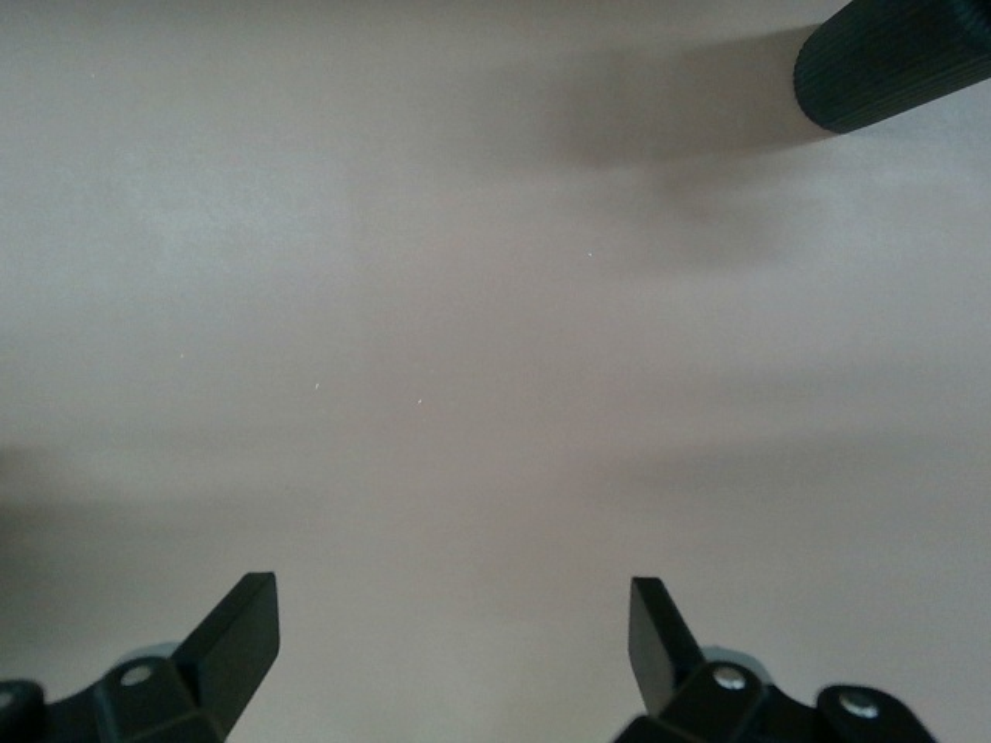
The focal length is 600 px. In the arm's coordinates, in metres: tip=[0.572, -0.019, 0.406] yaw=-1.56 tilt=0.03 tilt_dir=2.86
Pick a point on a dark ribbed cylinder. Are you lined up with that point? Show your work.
Dark ribbed cylinder: at (883, 58)
Where the gripper would land: (487, 376)
Offset right in the image ≈ 0.265 m
Offset up in the image ≈ 0.230 m
Image right, in the arm's axes = (cos(yaw), sin(yaw)) = (cos(-1.56), sin(-1.56)) = (0.011, -1.000)
Image up, in the arm's axes = (-sin(yaw), cos(yaw)) = (1.000, 0.011)
Move = offset right × image right + offset up × image up = 0.265 × (0.011, -1.000) + 0.230 × (1.000, 0.011) = (0.233, -0.262) m
Goal = tip + move = (0.572, -0.019) + (0.233, -0.262) = (0.805, -0.281) m
Distance to move = √(0.233² + (-0.262)²) = 0.351 m
Lined up (within 0.02 m)? 0.351 ≥ 0.02, so no
